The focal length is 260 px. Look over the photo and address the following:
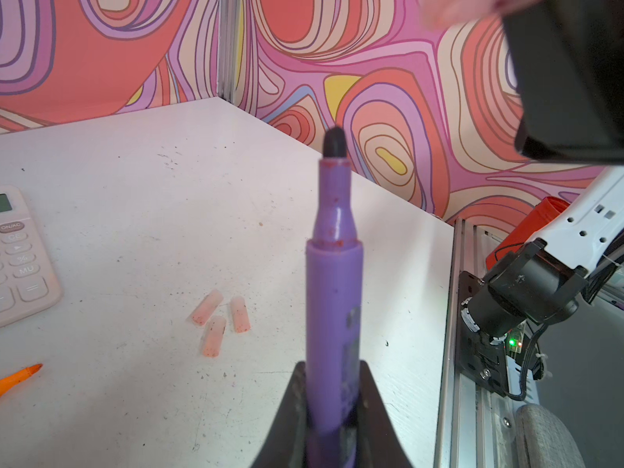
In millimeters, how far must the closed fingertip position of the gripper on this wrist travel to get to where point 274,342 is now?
224

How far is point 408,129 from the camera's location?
1.976 ft

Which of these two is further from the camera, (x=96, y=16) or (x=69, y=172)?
(x=96, y=16)

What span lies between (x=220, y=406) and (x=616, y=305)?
0.820 metres

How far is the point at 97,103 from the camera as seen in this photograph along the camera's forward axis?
53.8 cm

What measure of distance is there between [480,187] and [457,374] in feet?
1.388

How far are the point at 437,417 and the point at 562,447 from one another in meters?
0.123

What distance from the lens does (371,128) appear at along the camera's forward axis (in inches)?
25.30

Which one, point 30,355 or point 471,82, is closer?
point 30,355

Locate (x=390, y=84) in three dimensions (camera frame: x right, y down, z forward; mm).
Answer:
(178, -316, 577)

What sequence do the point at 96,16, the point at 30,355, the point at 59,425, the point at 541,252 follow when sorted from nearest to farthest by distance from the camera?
the point at 59,425 → the point at 30,355 → the point at 541,252 → the point at 96,16

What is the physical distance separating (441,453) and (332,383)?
298 mm

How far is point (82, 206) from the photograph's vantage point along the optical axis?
0.365m

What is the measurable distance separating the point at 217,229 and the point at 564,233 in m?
0.448

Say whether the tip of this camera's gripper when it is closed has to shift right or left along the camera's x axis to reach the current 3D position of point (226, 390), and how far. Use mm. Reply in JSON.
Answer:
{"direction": "left", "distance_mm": 86}

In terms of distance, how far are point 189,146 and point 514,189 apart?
2.291 feet

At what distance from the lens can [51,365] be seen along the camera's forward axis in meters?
0.242

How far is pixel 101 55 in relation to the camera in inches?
20.01

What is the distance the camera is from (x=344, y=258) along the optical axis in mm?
60

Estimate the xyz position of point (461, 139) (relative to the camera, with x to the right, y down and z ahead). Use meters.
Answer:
(0.333, -0.195, 0.558)

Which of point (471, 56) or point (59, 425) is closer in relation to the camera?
point (59, 425)

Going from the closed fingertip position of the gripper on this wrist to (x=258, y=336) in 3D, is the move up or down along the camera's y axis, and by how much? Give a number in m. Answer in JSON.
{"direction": "down", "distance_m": 0.059}

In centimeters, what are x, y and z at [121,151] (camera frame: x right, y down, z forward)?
(-32.2, -13.1, 46.5)

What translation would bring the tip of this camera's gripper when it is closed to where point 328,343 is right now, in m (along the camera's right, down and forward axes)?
(-0.001, -0.025, -0.031)

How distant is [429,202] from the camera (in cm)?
65.9

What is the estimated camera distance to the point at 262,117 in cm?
78.3

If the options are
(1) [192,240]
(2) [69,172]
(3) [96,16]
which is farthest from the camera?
(3) [96,16]
